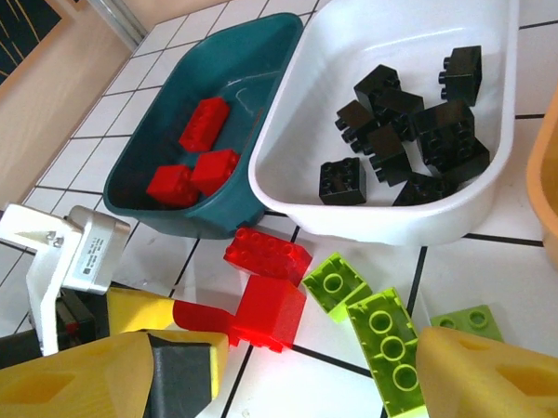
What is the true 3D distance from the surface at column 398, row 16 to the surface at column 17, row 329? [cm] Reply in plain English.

As the crow flies, the surface at column 398, row 16 to the surface at column 17, row 329 is 51.3 centimetres.

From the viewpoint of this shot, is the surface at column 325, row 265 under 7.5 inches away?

No

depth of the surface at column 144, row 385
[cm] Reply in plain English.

Looking through the camera, the surface at column 144, row 385 is about 8.8 centimetres away.

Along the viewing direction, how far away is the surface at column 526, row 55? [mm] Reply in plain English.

The surface at column 526, row 55 appears at a camera distance of 290 millimetres.

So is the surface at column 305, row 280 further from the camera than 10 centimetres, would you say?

Yes

